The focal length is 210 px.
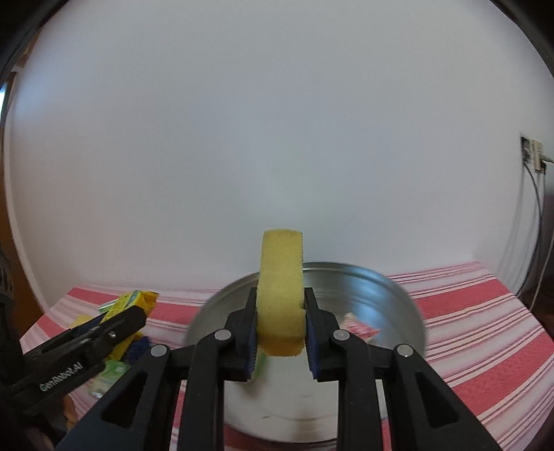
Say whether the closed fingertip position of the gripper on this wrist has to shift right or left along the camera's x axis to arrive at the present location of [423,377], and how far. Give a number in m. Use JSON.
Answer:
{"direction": "right", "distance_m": 0.048}

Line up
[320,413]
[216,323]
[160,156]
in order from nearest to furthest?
1. [320,413]
2. [216,323]
3. [160,156]

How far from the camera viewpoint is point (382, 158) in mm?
287

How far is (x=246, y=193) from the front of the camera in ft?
1.118

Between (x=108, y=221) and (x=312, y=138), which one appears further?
(x=108, y=221)

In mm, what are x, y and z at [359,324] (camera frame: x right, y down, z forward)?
(105, 105, 248)

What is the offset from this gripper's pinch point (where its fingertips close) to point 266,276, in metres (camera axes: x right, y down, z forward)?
(-0.007, -0.020, -0.022)

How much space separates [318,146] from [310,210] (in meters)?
0.103

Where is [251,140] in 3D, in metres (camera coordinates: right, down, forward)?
(-0.042, -0.161, 0.303)

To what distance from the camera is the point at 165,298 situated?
39.2 cm

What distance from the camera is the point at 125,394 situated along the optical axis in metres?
0.041

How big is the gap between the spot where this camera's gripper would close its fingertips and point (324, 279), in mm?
194

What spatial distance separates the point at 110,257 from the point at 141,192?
0.244 m

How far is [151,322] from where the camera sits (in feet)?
1.040

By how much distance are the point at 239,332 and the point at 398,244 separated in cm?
35.0

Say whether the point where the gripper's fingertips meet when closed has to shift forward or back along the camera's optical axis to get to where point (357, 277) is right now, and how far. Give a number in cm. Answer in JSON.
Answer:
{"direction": "forward", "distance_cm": 15.4}

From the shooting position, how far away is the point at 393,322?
23.1 centimetres

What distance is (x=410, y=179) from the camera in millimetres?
292

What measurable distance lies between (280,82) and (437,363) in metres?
0.436

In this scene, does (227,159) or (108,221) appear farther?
(108,221)

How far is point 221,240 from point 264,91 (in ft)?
0.879

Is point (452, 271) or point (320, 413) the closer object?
point (320, 413)

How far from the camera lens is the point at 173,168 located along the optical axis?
33.5 cm

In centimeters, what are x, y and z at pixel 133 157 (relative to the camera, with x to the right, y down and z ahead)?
(-29.2, -17.3, 33.0)

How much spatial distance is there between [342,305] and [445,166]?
29.9 cm

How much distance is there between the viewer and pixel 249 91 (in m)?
0.264

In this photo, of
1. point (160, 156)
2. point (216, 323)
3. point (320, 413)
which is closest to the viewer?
point (320, 413)
